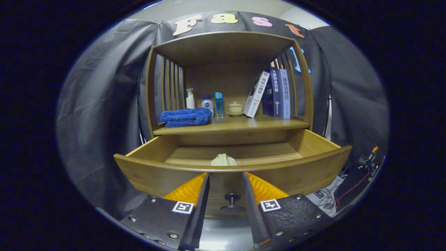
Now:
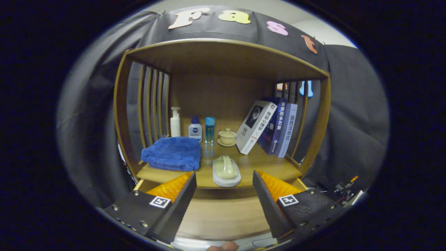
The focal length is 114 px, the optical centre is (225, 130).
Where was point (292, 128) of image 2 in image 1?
[288, 88]
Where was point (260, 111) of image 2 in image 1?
[258, 81]
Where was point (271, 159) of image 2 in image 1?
[277, 118]
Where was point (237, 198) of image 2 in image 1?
[248, 155]
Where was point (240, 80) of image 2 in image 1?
[239, 65]
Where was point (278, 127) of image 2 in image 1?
[276, 90]
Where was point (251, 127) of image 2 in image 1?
[252, 94]
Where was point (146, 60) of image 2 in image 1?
[165, 53]
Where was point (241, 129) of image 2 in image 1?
[247, 101]
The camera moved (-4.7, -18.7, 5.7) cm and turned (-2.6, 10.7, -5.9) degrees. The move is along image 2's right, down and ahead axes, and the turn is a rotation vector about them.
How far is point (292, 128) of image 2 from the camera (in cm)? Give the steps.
Same point in image 1: (288, 88)
Lens distortion: too large to triangulate
Depth ≈ 38.1 cm
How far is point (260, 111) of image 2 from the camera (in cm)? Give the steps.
Same point in image 1: (258, 81)
Lens distortion: too large to triangulate
Depth ≈ 43.4 cm
